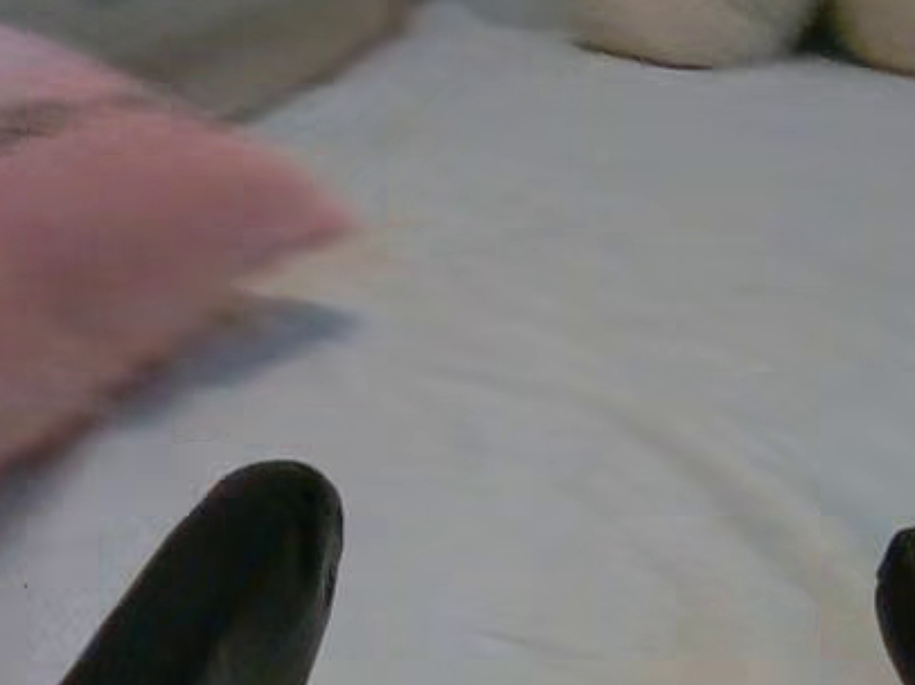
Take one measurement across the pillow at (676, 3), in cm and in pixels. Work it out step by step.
True span ≈ 24.9 cm
Edge pixels: (580, 3), (816, 3)
Span in pixels = 816 - 580 = 236 px
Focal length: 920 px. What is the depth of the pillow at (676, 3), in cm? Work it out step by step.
Depth = focal length * true span / span in pixels = 920 * 24.9 / 236 = 97.1 cm
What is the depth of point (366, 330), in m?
0.456
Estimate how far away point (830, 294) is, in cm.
52.0
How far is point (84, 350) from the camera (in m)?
0.318
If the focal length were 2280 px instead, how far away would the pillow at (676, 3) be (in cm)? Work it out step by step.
Depth = focal length * true span / span in pixels = 2280 * 24.9 / 236 = 240.6 cm
